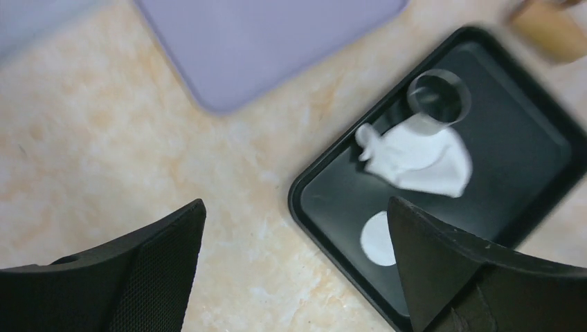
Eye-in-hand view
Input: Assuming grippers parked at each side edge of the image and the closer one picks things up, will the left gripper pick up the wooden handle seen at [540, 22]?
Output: No
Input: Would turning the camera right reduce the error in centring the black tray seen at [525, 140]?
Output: Yes
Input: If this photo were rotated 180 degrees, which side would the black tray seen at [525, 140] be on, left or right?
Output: Left
